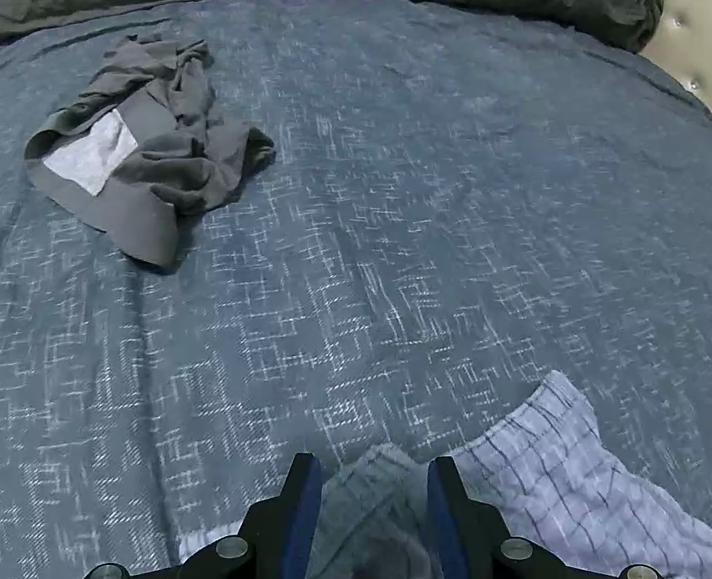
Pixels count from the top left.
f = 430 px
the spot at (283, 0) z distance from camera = 49.5 cm
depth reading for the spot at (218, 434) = 16.0 cm
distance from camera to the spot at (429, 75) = 39.8 cm
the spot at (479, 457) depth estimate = 16.8 cm
